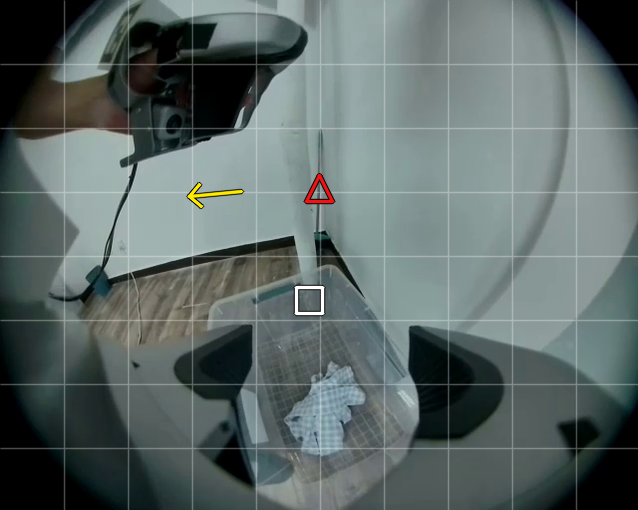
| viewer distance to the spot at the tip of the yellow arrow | 0.74 m. |
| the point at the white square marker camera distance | 0.56 m. |
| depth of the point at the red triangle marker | 0.97 m. |
